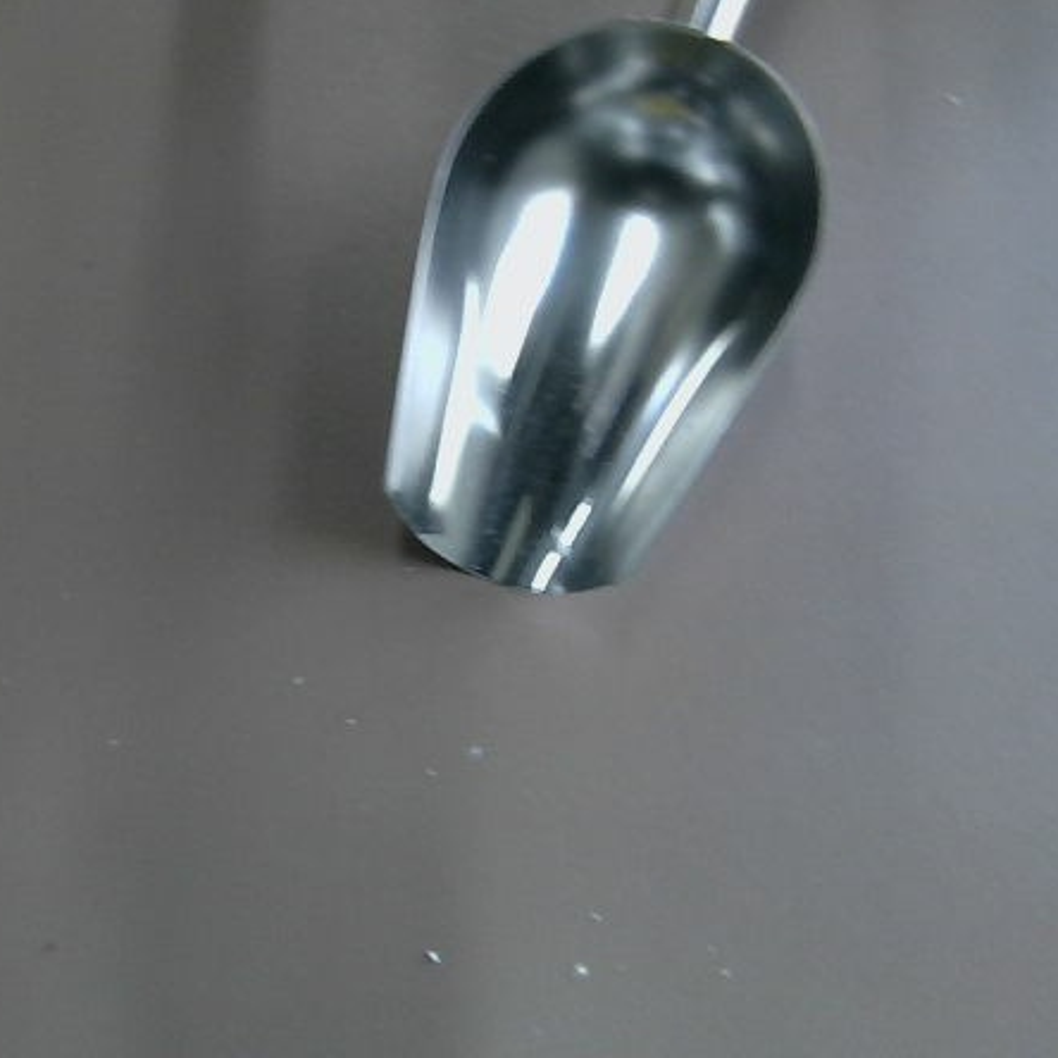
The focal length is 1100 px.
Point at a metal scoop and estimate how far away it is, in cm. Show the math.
Location: (615, 253)
Opposite edges: (441, 164), (785, 312)
Span in the image = √((785 - 441)² + (312 - 164)²) = 374 px
True span ≈ 9.4 cm
Distance from the camera = focal length · true span / span in the image = 1100 · 9.4 / 374 = 27.6 cm
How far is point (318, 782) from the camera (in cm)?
30.3
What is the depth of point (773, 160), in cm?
27.3
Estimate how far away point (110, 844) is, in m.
0.305
